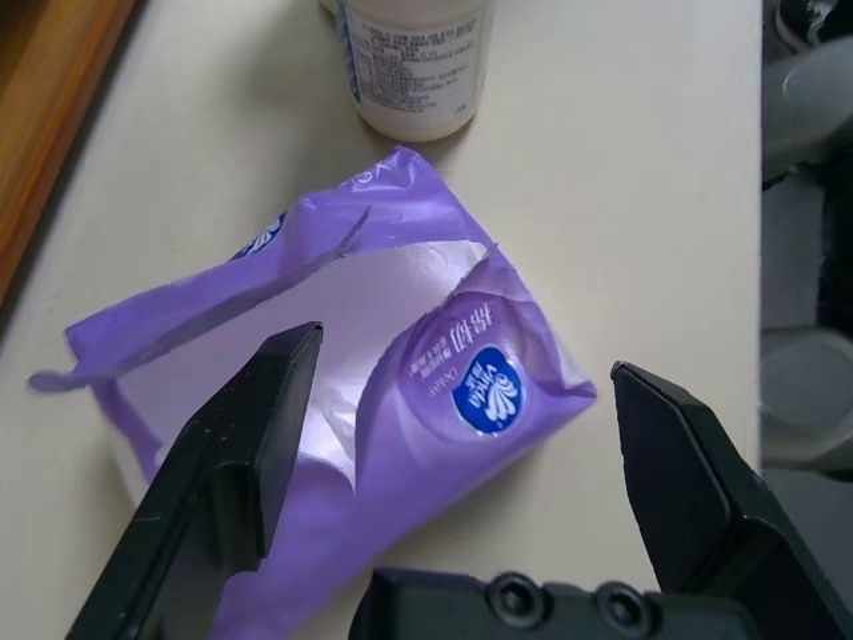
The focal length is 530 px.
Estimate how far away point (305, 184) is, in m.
0.224
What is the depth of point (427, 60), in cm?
18.4
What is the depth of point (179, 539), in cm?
6.1
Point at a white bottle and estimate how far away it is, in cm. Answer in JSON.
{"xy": [416, 54], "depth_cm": 18.1}
